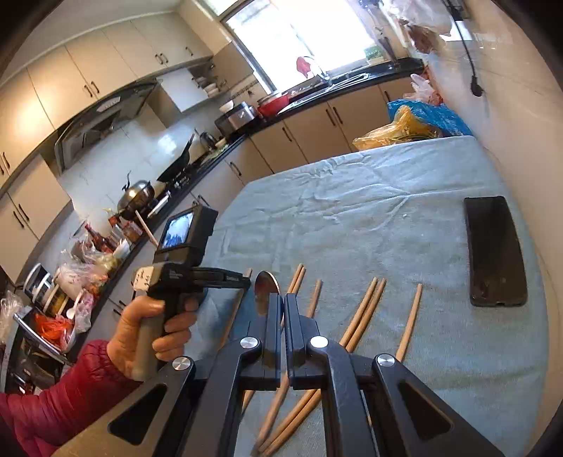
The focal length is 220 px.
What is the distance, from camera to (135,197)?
1.094m

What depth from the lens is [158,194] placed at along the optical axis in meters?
1.557

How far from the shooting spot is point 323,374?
0.217ft

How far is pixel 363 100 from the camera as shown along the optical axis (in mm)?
1056

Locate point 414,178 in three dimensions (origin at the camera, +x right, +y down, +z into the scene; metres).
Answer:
(0.242, -0.115, 0.314)

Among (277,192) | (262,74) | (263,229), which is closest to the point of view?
(263,229)

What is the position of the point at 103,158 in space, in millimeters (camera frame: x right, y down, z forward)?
(-1327, -642, 1150)

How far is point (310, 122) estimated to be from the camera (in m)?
1.339

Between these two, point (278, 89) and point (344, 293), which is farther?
point (278, 89)

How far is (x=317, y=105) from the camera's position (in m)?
1.211

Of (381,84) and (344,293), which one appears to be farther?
(381,84)

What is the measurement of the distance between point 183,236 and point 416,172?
0.392 meters

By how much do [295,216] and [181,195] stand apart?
3.219 ft

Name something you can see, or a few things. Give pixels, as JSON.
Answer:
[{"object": "metal spoon", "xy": [266, 283]}]

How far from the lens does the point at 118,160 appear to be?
125.6 centimetres

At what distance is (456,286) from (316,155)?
5.090ft

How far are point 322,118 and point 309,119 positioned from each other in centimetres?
9.7

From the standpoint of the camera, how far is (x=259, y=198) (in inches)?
23.04
